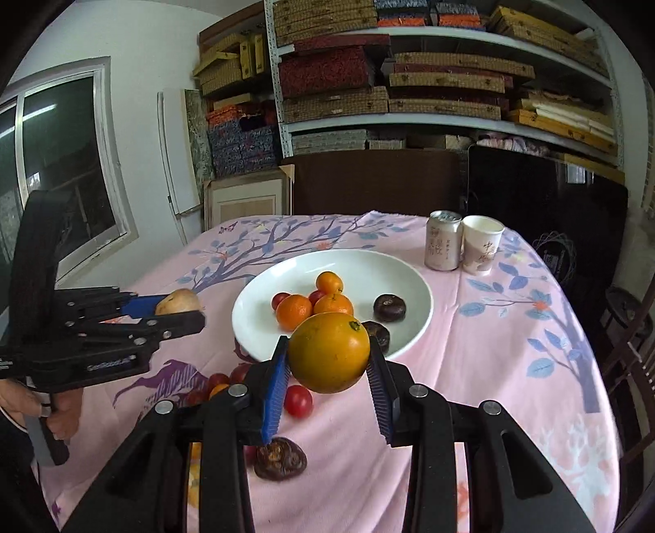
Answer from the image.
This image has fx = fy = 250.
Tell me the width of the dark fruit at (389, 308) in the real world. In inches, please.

1.6in

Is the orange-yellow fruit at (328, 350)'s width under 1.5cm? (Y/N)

N

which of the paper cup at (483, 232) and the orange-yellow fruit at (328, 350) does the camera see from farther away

the paper cup

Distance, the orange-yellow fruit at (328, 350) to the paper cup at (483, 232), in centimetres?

33.6cm

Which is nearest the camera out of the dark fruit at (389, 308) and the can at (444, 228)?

the dark fruit

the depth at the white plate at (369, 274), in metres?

0.391m

